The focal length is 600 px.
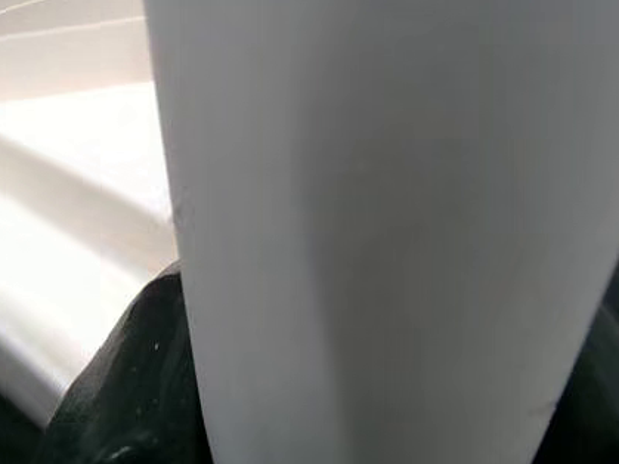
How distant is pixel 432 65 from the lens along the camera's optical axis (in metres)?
0.05

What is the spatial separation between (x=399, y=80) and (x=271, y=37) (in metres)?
0.01

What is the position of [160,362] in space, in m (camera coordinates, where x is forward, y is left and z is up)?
(0.061, 0.015, -0.013)

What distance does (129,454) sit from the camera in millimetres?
55

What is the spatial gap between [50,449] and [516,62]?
0.177 ft

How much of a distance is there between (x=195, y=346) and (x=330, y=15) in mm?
34

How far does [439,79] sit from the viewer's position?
0.05m

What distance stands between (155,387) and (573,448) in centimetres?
4.1

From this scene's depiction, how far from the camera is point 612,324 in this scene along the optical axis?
63 millimetres

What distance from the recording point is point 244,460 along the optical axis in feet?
0.20

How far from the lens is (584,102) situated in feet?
0.17

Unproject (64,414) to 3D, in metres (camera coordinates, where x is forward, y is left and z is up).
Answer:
(0.059, 0.024, -0.018)

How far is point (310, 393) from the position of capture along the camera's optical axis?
55mm

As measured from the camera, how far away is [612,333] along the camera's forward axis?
0.06 m

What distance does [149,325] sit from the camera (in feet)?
0.21

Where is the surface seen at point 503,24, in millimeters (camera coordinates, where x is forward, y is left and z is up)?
(46, -15, 16)
